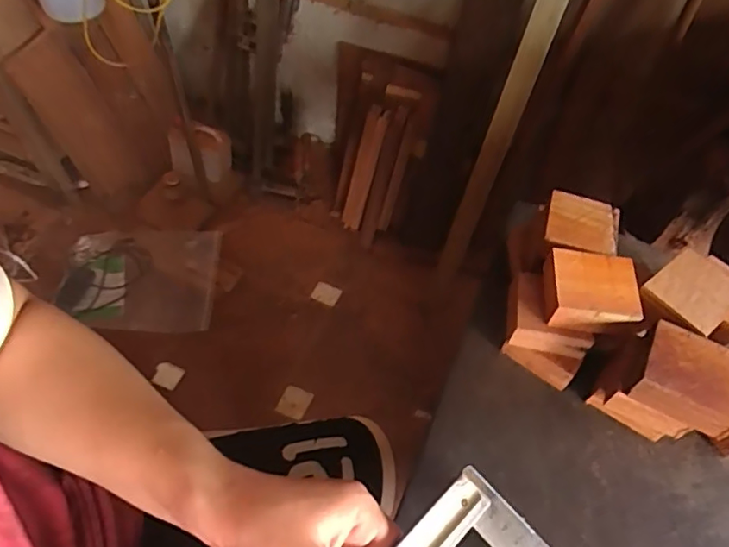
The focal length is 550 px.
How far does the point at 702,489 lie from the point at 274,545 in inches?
12.61

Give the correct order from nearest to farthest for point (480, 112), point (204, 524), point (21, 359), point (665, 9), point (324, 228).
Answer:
point (204, 524), point (21, 359), point (665, 9), point (480, 112), point (324, 228)

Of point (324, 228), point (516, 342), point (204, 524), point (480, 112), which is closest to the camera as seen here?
point (204, 524)

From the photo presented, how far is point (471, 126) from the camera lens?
1413 millimetres

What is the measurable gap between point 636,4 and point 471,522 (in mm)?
1203

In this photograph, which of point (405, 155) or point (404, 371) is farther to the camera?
point (405, 155)

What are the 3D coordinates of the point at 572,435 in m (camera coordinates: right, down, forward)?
(0.161, 0.125, 0.426)

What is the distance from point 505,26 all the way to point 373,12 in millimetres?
337

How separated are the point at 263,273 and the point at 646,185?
0.98 metres

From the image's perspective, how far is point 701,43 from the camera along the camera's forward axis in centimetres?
115.3

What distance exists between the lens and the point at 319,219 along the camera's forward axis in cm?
165.6

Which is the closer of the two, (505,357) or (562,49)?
(505,357)

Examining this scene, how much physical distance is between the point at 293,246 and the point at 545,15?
0.92m

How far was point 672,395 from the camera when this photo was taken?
36.3 centimetres

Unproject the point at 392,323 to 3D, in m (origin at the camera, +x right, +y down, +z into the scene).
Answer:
(0.072, 0.129, 1.439)

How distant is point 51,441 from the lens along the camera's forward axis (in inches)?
14.54

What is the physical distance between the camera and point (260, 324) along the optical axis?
56.20 inches

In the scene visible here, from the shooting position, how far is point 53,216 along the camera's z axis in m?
1.53

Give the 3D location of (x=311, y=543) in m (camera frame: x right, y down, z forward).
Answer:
(-0.029, 0.147, 0.301)

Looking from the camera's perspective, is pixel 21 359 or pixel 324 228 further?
pixel 324 228

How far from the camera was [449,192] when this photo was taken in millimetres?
1488

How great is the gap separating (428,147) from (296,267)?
0.49 m

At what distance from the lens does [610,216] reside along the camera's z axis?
0.45 meters
